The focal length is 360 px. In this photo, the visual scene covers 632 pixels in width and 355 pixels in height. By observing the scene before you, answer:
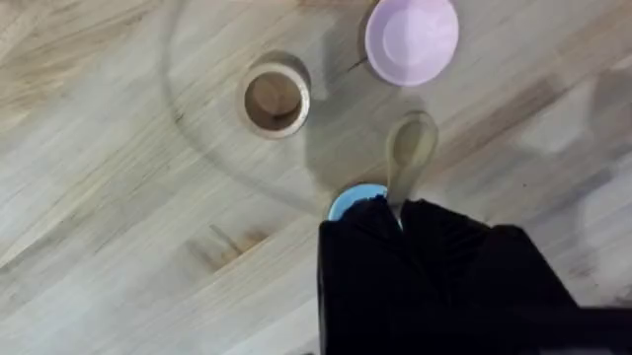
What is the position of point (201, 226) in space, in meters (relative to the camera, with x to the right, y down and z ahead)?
(-0.115, 0.047, 0.372)

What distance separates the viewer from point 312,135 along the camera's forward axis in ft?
1.126

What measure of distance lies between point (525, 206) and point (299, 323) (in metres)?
0.278

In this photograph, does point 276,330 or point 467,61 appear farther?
point 276,330

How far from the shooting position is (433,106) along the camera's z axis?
1.106ft

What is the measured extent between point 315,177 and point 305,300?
146mm

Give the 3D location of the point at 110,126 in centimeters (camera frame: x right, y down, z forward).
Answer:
(-18.9, -5.1, 33.6)

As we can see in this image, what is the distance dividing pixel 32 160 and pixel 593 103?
53.7 cm

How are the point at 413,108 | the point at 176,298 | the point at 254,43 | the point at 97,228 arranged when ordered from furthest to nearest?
the point at 176,298, the point at 97,228, the point at 413,108, the point at 254,43

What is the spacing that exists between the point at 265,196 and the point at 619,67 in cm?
35.2

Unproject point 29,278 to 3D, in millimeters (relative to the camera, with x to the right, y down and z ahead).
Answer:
(-306, 105, 387)

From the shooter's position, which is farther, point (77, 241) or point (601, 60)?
point (77, 241)

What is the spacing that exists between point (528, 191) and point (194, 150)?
33.9cm

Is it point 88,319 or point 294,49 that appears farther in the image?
point 88,319

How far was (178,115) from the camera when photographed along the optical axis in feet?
1.095

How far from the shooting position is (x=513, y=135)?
1.143ft

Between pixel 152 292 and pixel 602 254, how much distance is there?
50.0 centimetres

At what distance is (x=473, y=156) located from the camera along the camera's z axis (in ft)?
1.164

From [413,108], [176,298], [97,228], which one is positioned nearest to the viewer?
[413,108]

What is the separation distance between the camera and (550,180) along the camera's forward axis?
14.39 inches

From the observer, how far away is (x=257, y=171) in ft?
1.161

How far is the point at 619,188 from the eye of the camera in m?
0.371

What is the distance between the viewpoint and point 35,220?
36.5cm
